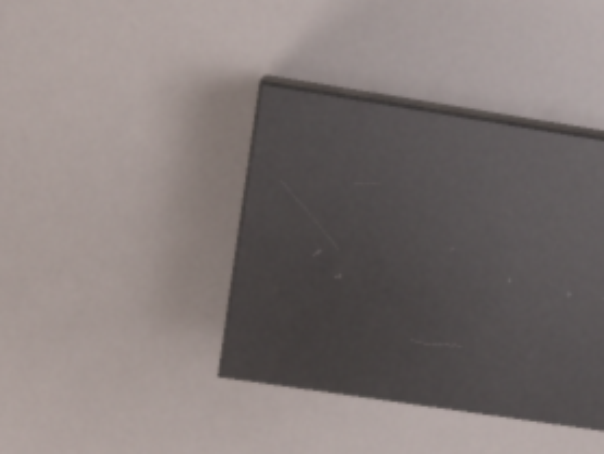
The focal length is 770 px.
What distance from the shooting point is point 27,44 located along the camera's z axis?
0.17 m

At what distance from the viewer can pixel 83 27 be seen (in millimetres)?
171

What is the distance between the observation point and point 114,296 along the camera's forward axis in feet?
0.60

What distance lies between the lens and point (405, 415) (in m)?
0.19

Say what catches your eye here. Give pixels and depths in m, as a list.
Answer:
- box [498,263]: 0.153 m

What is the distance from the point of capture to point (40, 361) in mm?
188

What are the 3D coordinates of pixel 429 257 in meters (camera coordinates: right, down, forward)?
(0.025, 0.006, 0.152)

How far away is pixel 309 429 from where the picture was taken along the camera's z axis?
193mm

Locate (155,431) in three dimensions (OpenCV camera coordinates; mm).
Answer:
(-36, 51, 193)

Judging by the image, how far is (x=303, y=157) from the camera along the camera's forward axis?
14.8 cm

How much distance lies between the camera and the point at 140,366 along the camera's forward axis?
0.619 ft
